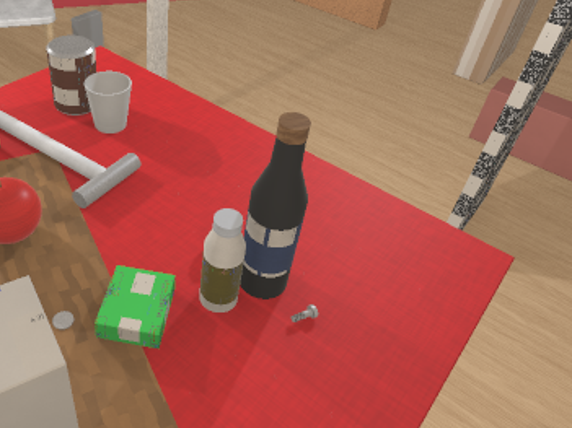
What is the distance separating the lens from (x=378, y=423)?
1.845 feet

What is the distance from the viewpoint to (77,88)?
810mm

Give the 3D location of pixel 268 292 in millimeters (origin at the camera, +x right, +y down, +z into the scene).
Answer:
(-24, 90, 637)

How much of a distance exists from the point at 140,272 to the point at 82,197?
155mm

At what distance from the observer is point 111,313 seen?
0.560 m

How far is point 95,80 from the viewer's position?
0.808 meters

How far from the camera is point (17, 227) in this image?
1.955 feet

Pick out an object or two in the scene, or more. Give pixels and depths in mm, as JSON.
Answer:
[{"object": "box", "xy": [136, 306], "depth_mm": 572}, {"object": "bottle", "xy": [276, 212], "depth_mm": 551}]

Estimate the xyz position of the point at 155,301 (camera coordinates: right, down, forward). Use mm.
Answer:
(-143, 96, 581)

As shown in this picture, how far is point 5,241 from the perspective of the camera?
0.604 m

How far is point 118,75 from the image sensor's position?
817mm

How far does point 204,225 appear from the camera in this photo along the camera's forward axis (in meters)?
0.715

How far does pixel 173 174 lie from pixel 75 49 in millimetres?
251
